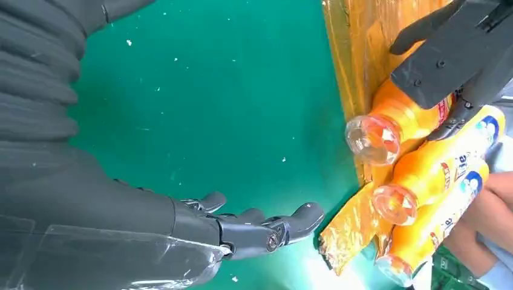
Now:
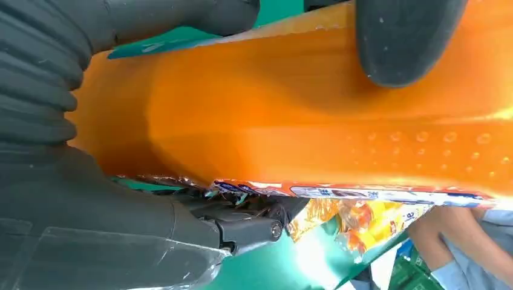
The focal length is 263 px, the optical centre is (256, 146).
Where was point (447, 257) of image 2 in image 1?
[491, 259]
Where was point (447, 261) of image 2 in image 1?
[492, 264]
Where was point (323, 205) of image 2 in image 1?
[361, 230]
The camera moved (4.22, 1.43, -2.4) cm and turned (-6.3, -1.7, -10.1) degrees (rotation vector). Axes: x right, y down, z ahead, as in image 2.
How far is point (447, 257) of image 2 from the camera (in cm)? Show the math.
Same point in image 1: (491, 259)
Lens distortion: small
Without the rotation = (491, 259) rotated by (6.3, 1.7, 10.1) degrees = (473, 267)
Shift in x = 473 - 447 = 26 px
Pixels from centre = 473 - 256 = 217 px
Depth = (focal length * move right - pixels from centre * move ahead) / shift = (263 * 4.22 - 217 * (-2.4)) / 26 = (1109.86 - (-520.8)) / 26 = 1630.66 / 26 = 62.7 cm
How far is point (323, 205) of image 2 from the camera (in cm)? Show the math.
Same point in image 1: (361, 230)
Lens distortion: small
Without the rotation = (361, 230) rotated by (6.3, 1.7, 10.1) degrees = (353, 217)
Shift in x = 353 - 323 = 30 px
Pixels from centre = 353 - 256 = 97 px
Depth = (focal length * move right - pixels from centre * move ahead) / shift = (263 * 4.22 - 97 * (-2.4)) / 30 = (1109.86 - (-232.8)) / 30 = 1342.66 / 30 = 44.8 cm
